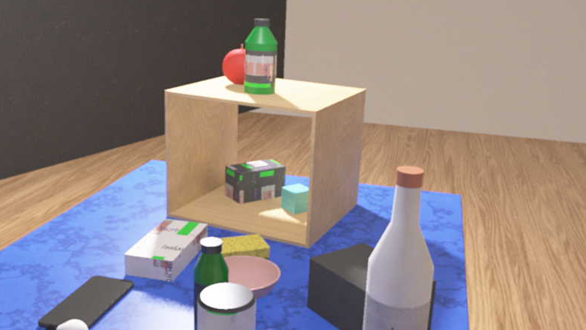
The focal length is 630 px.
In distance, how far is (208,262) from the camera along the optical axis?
886 millimetres

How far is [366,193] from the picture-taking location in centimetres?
154.4

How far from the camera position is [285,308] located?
3.280 ft

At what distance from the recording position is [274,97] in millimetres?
1252

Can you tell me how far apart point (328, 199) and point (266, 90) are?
0.835 feet

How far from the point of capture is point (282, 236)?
125.4 centimetres

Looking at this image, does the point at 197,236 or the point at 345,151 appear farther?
the point at 345,151

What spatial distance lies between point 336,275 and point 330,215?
381mm

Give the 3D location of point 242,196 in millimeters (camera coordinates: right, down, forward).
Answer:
(-113, 71, 1417)

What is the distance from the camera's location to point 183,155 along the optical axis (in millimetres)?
1361

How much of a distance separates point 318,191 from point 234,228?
195 mm

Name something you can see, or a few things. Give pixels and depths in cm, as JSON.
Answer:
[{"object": "cube", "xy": [294, 199], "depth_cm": 136.0}, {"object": "bottle", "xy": [399, 272], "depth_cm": 70.6}]

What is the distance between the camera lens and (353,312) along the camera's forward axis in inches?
35.87

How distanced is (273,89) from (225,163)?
12.19 inches

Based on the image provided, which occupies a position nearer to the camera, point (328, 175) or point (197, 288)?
point (197, 288)

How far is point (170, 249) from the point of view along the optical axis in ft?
3.611

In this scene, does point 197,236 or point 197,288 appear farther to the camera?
point 197,236

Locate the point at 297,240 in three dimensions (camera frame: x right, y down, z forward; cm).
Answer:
(1.0, 14.7, 124.0)
